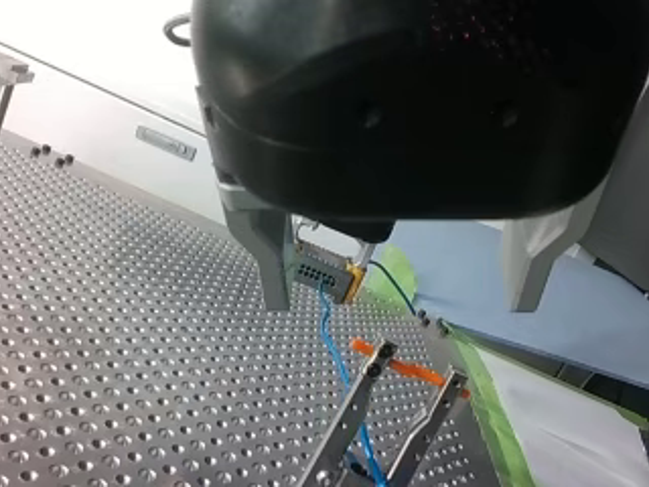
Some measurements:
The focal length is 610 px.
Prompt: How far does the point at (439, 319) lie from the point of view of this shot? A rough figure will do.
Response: 852mm

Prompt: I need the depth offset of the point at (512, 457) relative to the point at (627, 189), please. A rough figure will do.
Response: -810mm

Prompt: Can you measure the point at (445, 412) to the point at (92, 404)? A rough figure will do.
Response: 254mm

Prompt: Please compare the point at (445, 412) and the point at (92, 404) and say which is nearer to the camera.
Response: the point at (445, 412)

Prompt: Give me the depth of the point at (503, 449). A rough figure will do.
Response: 554mm

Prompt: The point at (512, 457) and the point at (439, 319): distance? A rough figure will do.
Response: 319mm

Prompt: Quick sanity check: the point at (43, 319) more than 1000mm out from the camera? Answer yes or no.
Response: no

